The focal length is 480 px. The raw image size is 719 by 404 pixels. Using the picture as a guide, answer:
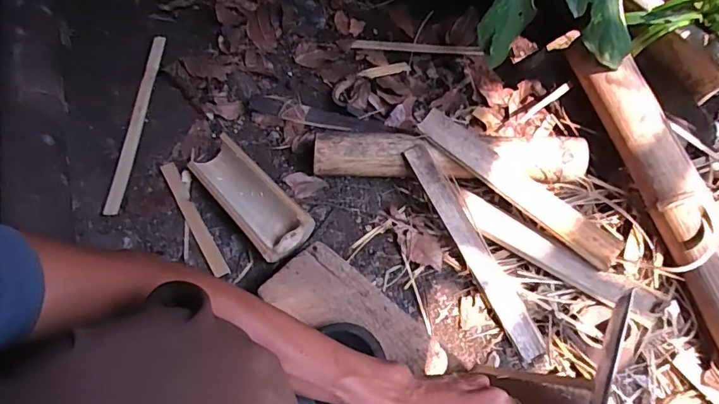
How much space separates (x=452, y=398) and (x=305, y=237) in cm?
38.3

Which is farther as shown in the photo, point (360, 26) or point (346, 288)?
point (360, 26)

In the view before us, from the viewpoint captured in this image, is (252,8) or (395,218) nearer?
(395,218)

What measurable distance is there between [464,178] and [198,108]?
0.505m

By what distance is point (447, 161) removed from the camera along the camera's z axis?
0.765m

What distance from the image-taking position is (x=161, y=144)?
86.0 cm

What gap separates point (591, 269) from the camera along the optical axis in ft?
2.313

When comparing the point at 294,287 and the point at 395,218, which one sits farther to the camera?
the point at 395,218

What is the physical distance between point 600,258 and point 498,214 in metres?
0.161

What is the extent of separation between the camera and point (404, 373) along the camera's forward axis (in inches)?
16.33

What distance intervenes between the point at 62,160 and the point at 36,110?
93 mm

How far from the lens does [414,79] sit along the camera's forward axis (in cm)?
95.5

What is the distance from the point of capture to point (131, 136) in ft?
2.834

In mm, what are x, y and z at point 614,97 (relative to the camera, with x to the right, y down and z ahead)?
(394, -161, 747)

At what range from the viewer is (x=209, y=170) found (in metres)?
0.816

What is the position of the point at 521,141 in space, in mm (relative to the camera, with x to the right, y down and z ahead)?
(262, -98, 783)

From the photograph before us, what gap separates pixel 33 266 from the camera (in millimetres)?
300

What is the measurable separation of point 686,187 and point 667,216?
0.048 metres

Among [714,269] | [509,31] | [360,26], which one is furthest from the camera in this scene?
[360,26]

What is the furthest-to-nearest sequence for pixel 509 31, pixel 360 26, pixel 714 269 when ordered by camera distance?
pixel 360 26, pixel 509 31, pixel 714 269

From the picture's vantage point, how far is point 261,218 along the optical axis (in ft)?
2.501

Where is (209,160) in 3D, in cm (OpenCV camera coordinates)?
(-25.7, -7.1, 83.0)

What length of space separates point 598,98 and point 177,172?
2.293 ft
